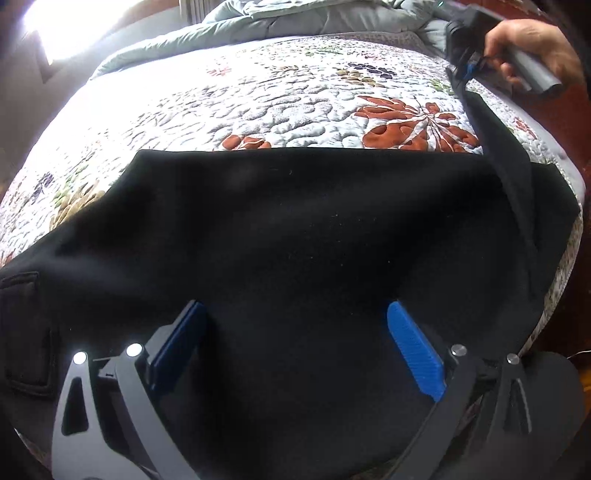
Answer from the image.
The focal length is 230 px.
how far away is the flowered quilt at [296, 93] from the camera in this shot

Its depth is about 220 mm.

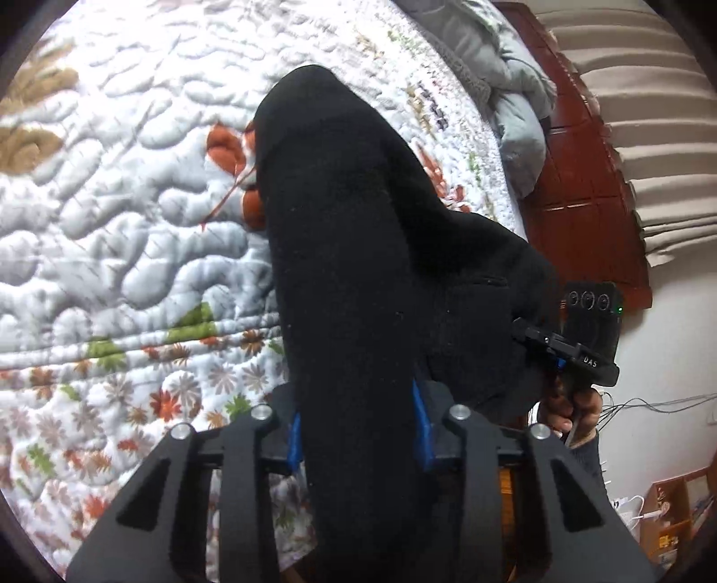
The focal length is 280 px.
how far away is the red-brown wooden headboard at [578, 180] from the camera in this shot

Its depth is about 795 mm.

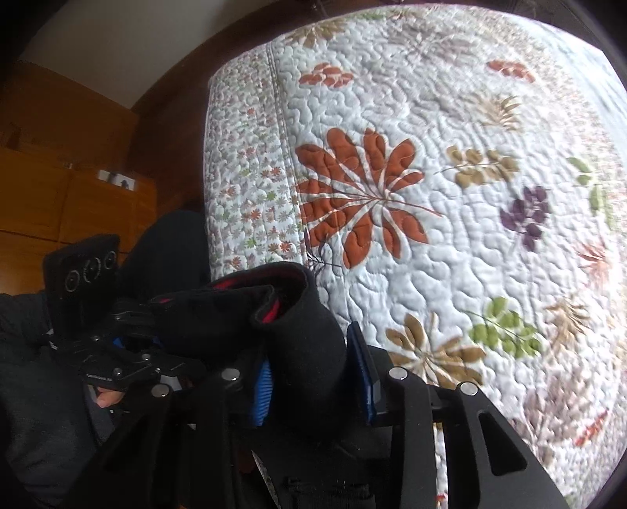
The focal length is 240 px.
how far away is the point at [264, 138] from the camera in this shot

Its depth is about 303 mm.

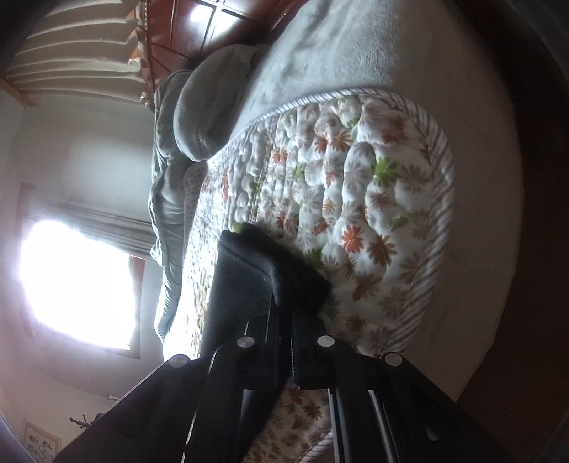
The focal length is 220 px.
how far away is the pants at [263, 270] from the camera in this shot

Its depth is about 144 mm.

